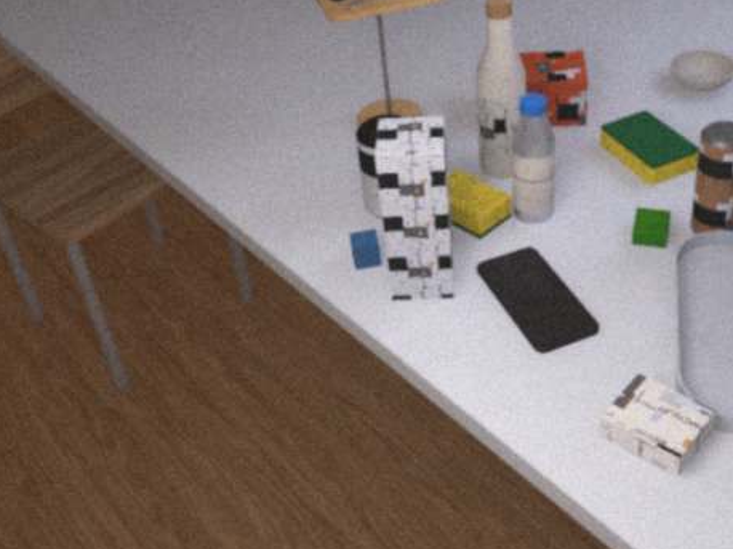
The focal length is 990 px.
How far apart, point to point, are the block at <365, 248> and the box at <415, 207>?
approx 13.2 cm

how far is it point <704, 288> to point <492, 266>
About 23.2 cm.

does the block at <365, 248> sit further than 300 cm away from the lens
No

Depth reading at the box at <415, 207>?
Maybe 101.2 cm.

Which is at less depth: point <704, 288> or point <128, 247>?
Point <704, 288> is closer.

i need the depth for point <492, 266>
Point <492, 266> sits about 111.2 cm away.

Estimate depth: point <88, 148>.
233.0 cm, roughly.

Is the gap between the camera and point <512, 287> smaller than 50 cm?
No

